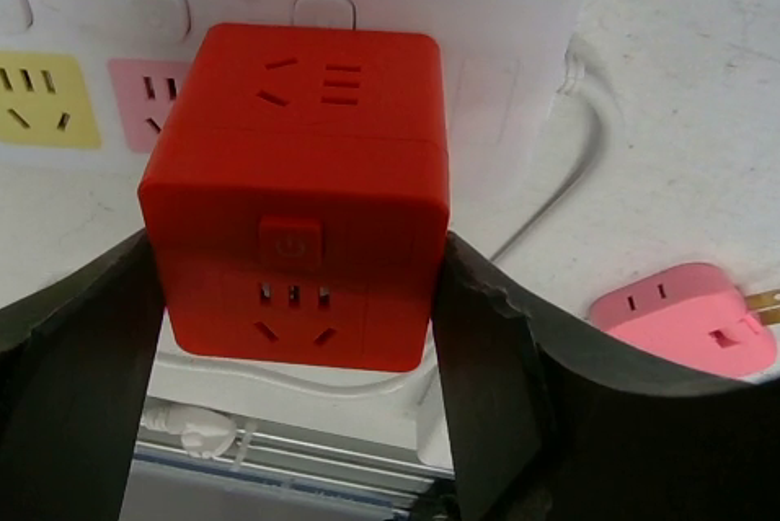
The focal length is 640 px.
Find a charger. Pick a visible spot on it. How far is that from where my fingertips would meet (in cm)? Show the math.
Where the fingertips would meet: at (299, 242), depth: about 14.9 cm
Charger: at (296, 187), depth: about 11.7 cm
Ahead = object depth - fingertip depth = 11.7 - 14.9 = -3.2 cm
Right of the fingertips: about 0.1 cm
Down from the fingertips: about -1.4 cm
Distance = sqrt(ahead^2 + right^2 + down^2) = sqrt((-3.2)^2 + 0.1^2 + (-1.4)^2) = 3.5 cm
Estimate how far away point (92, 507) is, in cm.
10.0
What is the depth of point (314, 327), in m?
0.14
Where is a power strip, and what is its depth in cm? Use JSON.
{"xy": [17, 30], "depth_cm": 16.5}
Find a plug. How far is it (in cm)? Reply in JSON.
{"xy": [687, 316], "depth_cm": 24.7}
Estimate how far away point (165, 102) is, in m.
0.18
